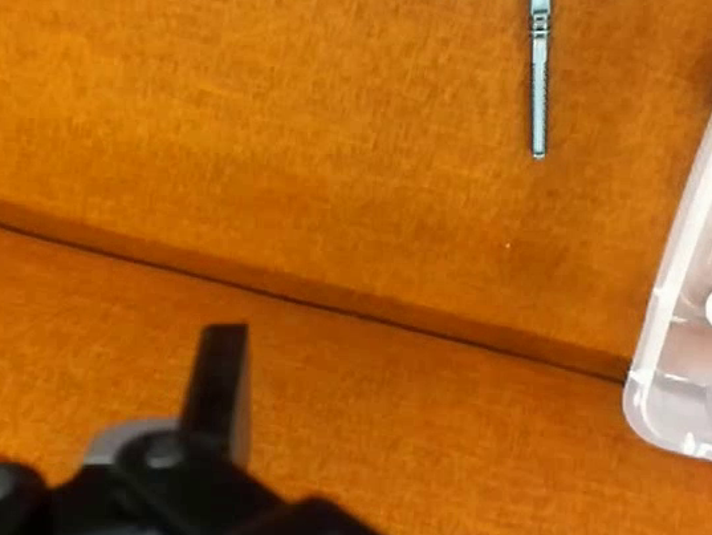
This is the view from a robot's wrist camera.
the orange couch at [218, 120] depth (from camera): 78 centimeters.
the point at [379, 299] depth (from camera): 84 centimeters.
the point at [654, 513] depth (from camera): 72 centimeters.
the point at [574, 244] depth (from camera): 78 centimeters.
